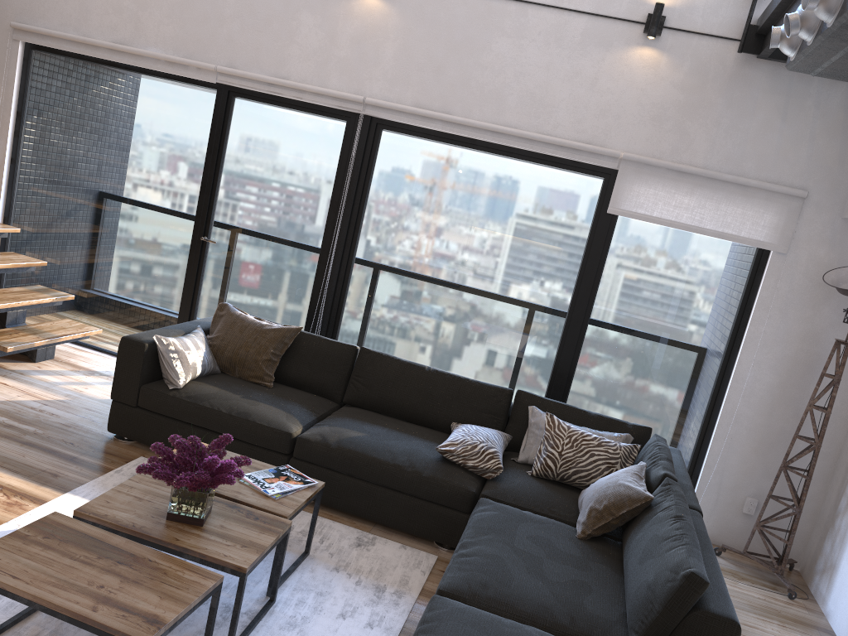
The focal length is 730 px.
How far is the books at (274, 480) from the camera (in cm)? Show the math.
Endpoints: (240, 480), (317, 483)
Physical size: about 32.3 cm
Apparent size = sqrt((317 - 240)^2 + (483 - 480)^2) = 77 px
Depth = focal length * physical size / apparent size = 730 * 32.3 / 77 = 306.2 cm
